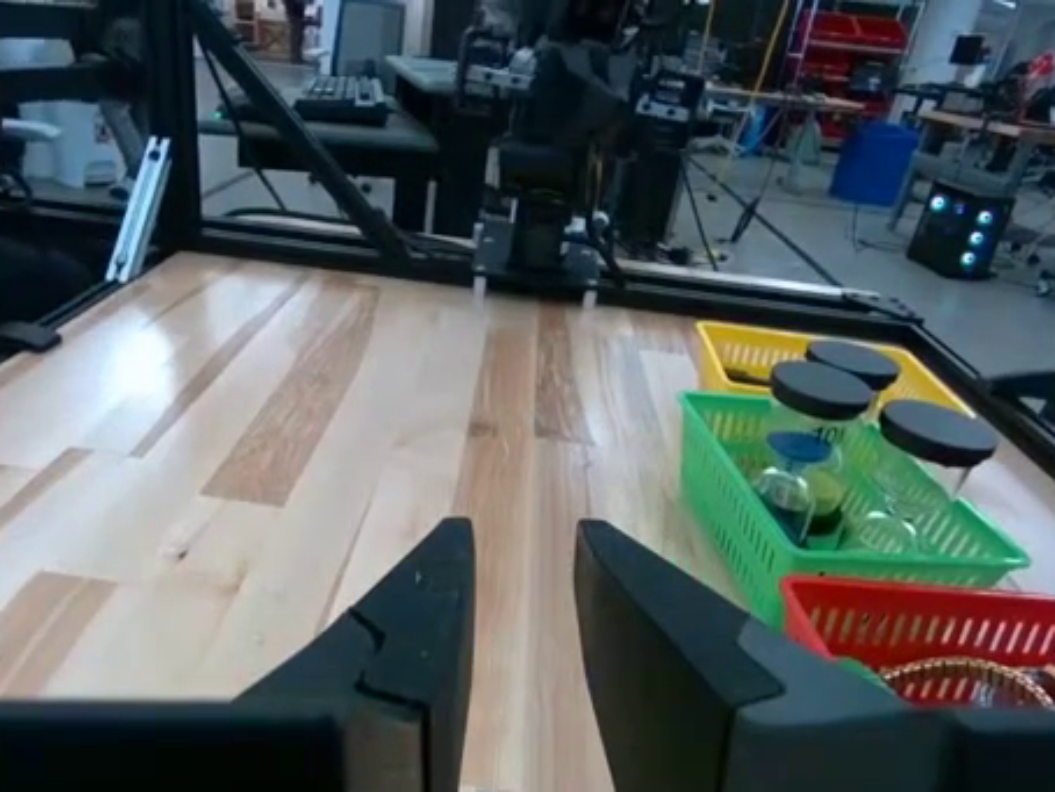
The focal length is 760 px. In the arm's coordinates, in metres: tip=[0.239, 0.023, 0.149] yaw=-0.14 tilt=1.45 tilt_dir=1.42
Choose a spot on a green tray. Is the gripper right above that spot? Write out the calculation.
Green tray: at (972, 558)
Where the gripper would land: below the image
Gap right in the image ≈ 0.222 m
Gap up in the image ≈ 0.170 m
Image right, in the arm's axes = (cos(yaw), sin(yaw)) = (cos(-0.14), sin(-0.14)) = (0.990, -0.140)
Image up, in the arm's axes = (-sin(yaw), cos(yaw)) = (0.140, 0.990)
Move = gap right · image right + gap up · image up = 0.222 · (0.990, -0.140) + 0.170 · (0.140, 0.990) = (0.244, 0.137) m
New position = tip + move = (0.239, 0.023) + (0.244, 0.137) = (0.483, 0.160) m
Distance to move = √(0.244² + 0.137²) = 0.280 m
Lined up (within 0.02 m)? 0.280 ≥ 0.02, so no
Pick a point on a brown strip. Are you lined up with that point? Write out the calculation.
Brown strip: at (259, 474)
Where the gripper would land: below the image
Gap right in the image ≈ -0.102 m
Gap up in the image ≈ 0.275 m
Image right, in the arm's axes = (cos(yaw), sin(yaw)) = (cos(-0.14), sin(-0.14)) = (0.990, -0.140)
Image up, in the arm's axes = (-sin(yaw), cos(yaw)) = (0.140, 0.990)
Move = gap right · image right + gap up · image up = -0.102 · (0.990, -0.140) + 0.275 · (0.140, 0.990) = (-0.062, 0.287) m
New position = tip + move = (0.239, 0.023) + (-0.062, 0.287) = (0.177, 0.310) m
Distance to move = √((-0.062)² + 0.287²) = 0.294 m
Lined up (within 0.02 m)? 0.294 ≥ 0.02, so no
